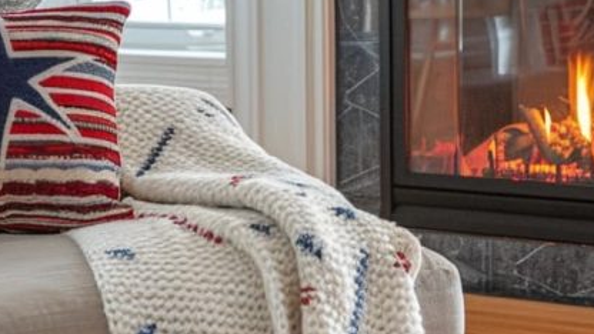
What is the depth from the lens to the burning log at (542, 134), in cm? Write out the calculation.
Edge pixels: (543, 107), (556, 168)
True span across the line of sight ~ 15.9 cm
Apparent span = sqrt((556 - 543)**2 + (168 - 107)**2) = 62 px
Focal length ~ 1490 px
Depth = focal length * true span / apparent span = 1490 * 15.9 / 62 = 382.1 cm
